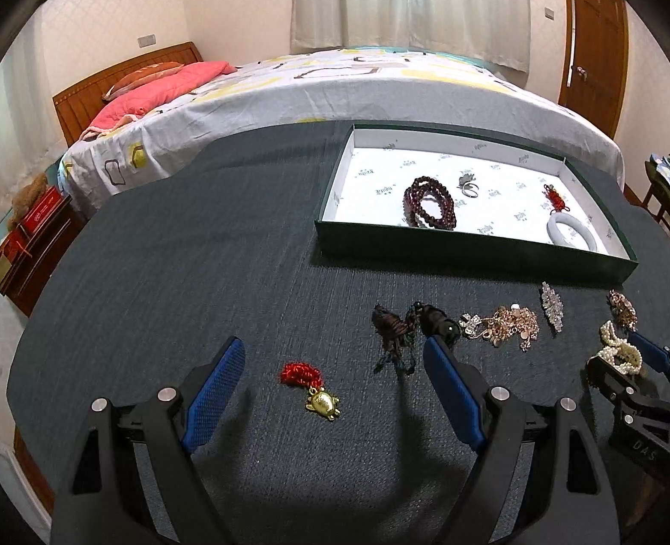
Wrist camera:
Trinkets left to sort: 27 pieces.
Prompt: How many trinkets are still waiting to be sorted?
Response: 27 pieces

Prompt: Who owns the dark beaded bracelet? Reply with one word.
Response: Unknown

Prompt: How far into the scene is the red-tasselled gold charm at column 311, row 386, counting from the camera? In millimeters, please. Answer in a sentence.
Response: It's roughly 138 mm from the lens.

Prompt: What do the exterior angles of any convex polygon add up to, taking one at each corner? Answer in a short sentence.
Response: They always add up to 360 degrees.

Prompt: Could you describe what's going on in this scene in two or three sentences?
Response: Pieces of jewellery and small trinkets are laid out on a dark fabric surface, with a few more inside a shallow, open box. Black gripper fingers with blue pads reach in from the bottom and right edges. Behind them is a bedroom with a made bed, curtains and a wooden door.

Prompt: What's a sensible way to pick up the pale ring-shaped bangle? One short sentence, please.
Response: Grip it gently by its rim and avoid knocking it, in case it's brittle.

